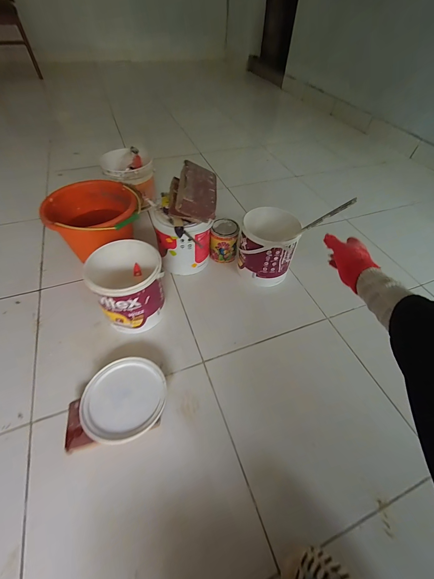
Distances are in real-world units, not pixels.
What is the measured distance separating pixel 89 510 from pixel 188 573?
0.206 metres

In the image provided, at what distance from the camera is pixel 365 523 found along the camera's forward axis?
512 mm

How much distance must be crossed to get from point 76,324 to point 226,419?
0.492 meters

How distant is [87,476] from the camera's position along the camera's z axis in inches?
20.66

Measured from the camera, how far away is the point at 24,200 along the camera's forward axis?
1.307 m

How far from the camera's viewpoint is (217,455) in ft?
1.860

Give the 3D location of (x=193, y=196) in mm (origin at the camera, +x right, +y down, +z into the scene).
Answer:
(-57, -230, 627)

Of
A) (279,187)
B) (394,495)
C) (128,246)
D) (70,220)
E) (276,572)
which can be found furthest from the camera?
(279,187)

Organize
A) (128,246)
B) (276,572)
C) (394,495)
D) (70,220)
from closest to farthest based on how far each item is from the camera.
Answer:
(276,572), (394,495), (128,246), (70,220)

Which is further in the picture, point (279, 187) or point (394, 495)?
point (279, 187)

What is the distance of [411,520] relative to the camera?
496mm

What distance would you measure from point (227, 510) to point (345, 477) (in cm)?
25.8

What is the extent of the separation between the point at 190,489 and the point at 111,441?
184mm

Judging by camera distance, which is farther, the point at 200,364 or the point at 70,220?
the point at 70,220

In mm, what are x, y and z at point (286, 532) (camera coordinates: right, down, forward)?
(135, 464, 514)

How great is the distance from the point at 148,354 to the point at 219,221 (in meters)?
0.489

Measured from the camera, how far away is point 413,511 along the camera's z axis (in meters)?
0.504

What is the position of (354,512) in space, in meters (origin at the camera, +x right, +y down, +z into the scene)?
(0.272, 0.439, 0.526)

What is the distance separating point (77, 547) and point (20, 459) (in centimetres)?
21.9

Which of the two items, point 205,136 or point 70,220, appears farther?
point 205,136

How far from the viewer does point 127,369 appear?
614 mm

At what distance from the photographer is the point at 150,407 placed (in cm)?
57.8

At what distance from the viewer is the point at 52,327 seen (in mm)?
743
